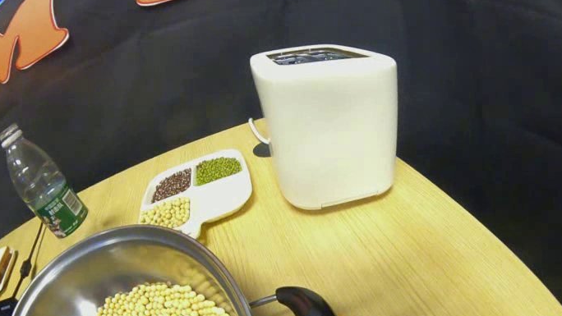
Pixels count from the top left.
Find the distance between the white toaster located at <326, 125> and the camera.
The white toaster located at <326, 125> sits about 19.7 cm away.

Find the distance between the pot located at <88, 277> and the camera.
The pot located at <88, 277> sits about 17.7 cm away.

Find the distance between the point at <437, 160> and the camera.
The point at <437, 160> sits about 60.8 cm away.

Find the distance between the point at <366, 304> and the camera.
The point at <366, 304> sits about 15.1 cm away.

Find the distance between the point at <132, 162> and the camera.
The point at <132, 162> sits about 51.5 cm away.

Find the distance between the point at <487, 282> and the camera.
The point at <487, 282> sits about 13.6 cm away.

